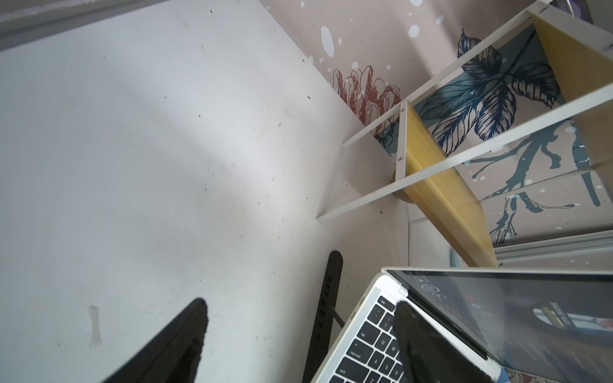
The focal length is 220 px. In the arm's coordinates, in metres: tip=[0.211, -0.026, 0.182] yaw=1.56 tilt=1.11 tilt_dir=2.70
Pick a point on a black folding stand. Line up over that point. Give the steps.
Black folding stand: pixel (326, 308)
Spot straight below the gripper: (192, 309)
Error right in the picture: about 0.180 m
Error up in the picture: about 0.000 m
Picture right, in the arm's axes = (cos(yaw), sin(yaw)) = (cos(1.56), sin(1.56)) = (0.011, 1.000)
Picture up, in the arm's axes = (-sin(yaw), cos(yaw)) = (-1.000, 0.011)
Move = error right * picture right + error up * picture up = 0.180 * (0.011, 1.000) + 0.000 * (-1.000, 0.011) = (0.002, 0.180) m
New position = tip + move = (0.211, -0.026) + (0.002, 0.180) = (0.213, 0.154) m
Length of the move = sqrt(0.002^2 + 0.180^2) = 0.180 m
Lined up before the move (within 0.02 m)? 0.180 >= 0.02, so no
